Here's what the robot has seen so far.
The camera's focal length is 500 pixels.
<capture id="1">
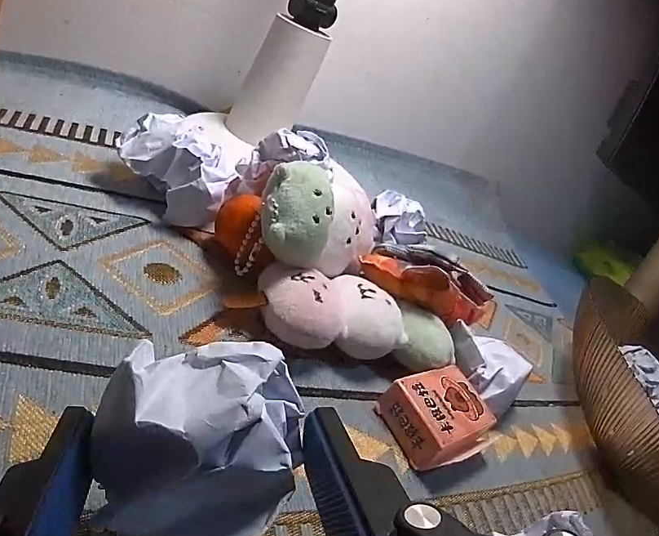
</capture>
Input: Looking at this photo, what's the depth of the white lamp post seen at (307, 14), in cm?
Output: About 33.3 cm.
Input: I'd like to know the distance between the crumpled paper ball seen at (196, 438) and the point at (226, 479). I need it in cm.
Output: About 1.3 cm.
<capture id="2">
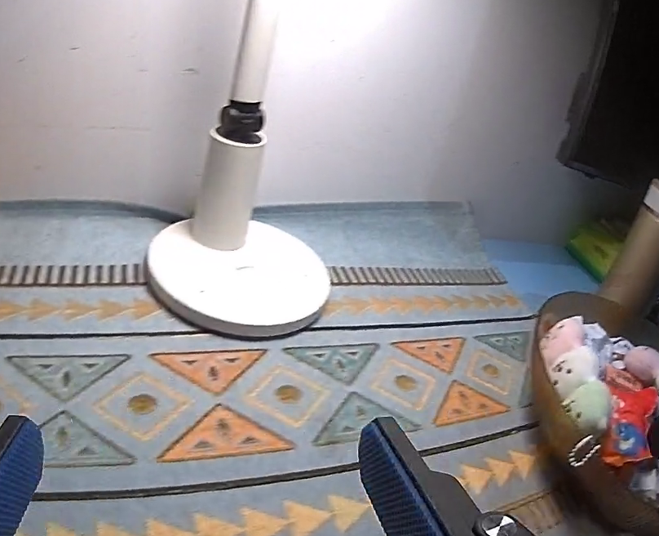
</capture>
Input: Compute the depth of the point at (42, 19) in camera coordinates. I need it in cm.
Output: About 33.0 cm.
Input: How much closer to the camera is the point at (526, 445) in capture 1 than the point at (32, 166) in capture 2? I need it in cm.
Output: 11.4 cm.
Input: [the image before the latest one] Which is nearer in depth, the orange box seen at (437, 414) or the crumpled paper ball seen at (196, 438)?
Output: The crumpled paper ball.
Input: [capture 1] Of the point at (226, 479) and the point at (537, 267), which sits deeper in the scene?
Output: The point at (537, 267).
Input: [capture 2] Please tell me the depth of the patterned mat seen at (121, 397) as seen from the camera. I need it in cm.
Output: About 29.0 cm.
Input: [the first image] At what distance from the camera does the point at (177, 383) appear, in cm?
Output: About 10.2 cm.
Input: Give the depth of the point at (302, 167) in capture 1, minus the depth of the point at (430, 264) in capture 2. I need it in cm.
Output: -33.2 cm.
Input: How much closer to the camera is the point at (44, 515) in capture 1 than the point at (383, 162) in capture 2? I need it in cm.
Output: 48.5 cm.
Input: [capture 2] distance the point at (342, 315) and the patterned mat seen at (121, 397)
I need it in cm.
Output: About 20.8 cm.
